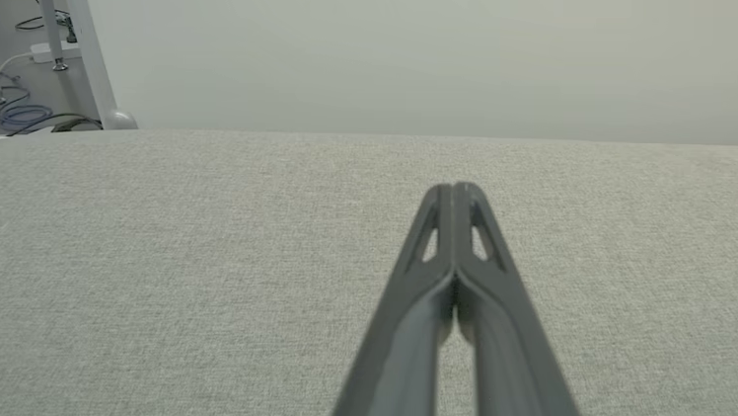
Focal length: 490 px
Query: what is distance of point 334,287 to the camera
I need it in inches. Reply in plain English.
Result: Its depth is about 11.4 inches.
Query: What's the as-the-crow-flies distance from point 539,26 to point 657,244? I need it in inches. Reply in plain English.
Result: Straight line: 15.1 inches.
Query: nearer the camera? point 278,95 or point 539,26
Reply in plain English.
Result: That would be point 539,26.
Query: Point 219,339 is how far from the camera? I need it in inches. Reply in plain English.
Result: 10.4 inches.
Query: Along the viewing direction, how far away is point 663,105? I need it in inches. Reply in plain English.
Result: I'd say 25.0 inches.
